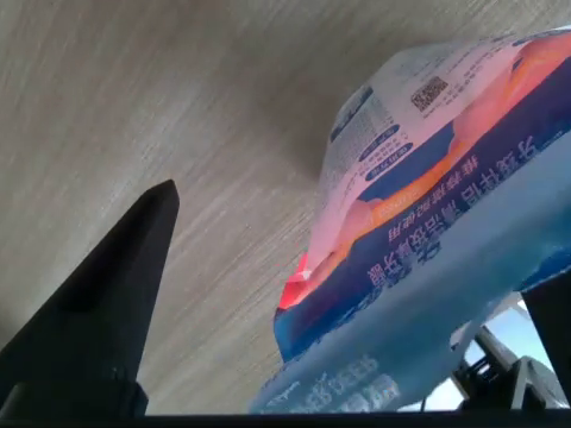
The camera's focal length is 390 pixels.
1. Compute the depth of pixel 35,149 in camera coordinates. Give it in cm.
The depth of pixel 35,149 is 25.5 centimeters.
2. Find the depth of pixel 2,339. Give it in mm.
Pixel 2,339 sits 335 millimeters from the camera.
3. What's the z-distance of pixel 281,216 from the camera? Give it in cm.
The depth of pixel 281,216 is 24.9 centimeters.
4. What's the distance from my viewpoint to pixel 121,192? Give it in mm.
The estimated depth of pixel 121,192 from the camera is 258 millimeters.
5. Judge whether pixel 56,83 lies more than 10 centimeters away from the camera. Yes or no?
Yes.
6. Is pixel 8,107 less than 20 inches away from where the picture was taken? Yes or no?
Yes.
